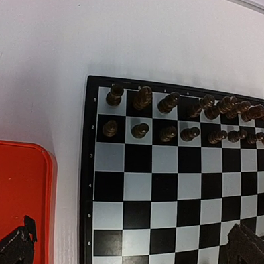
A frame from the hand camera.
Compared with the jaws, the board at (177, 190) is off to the right.
